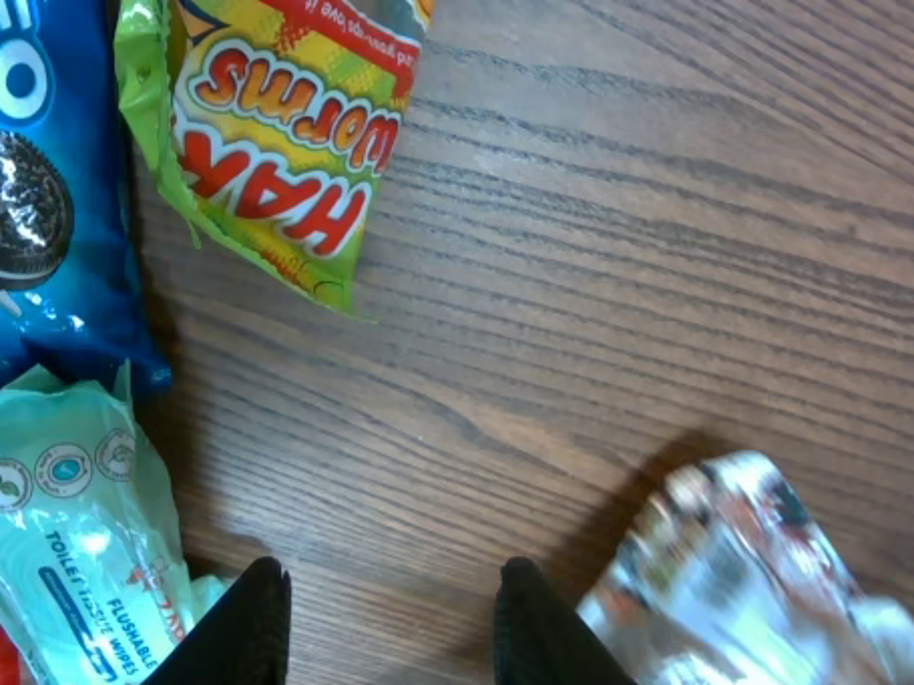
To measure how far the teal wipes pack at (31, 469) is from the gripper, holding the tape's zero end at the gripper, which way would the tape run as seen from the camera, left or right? left
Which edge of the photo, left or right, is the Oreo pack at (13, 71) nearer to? left
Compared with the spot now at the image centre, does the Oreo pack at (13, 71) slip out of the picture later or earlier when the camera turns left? later
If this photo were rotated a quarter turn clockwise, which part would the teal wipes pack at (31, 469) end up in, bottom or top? top
